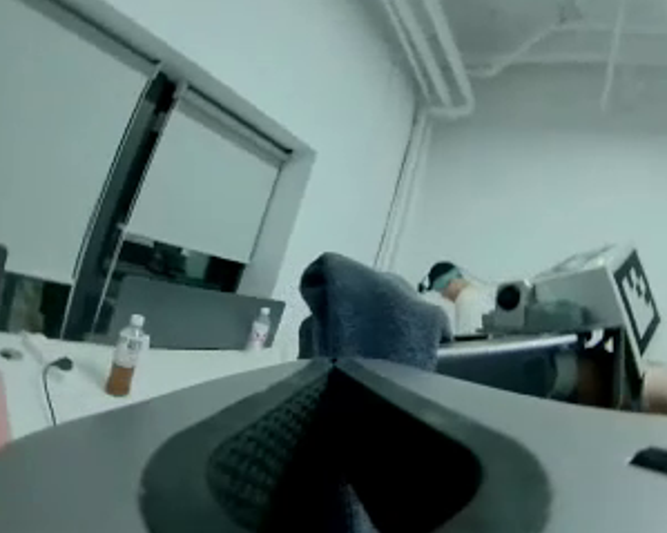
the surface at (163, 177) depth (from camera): 1171 mm.
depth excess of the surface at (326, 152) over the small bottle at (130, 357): 943 mm.
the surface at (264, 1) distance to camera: 1080 mm.
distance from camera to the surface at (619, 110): 1995 mm.
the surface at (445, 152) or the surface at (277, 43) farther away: The surface at (445, 152).
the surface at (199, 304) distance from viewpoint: 1160 mm.
